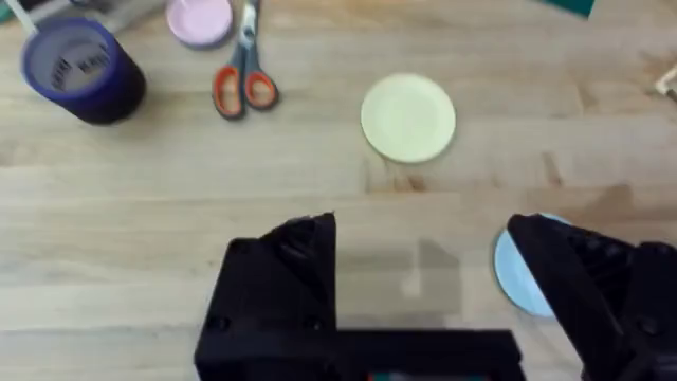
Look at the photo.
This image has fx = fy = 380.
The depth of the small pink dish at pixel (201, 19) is 0.491 m.
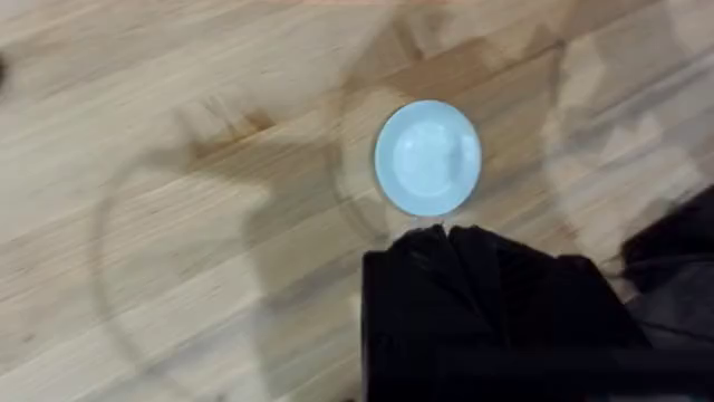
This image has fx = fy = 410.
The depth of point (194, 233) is 0.358 m.
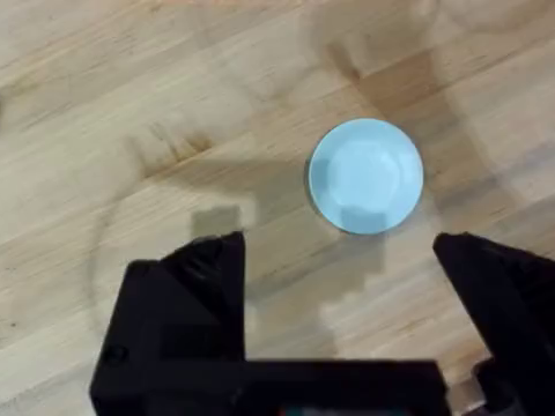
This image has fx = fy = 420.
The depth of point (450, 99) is 0.446 m.
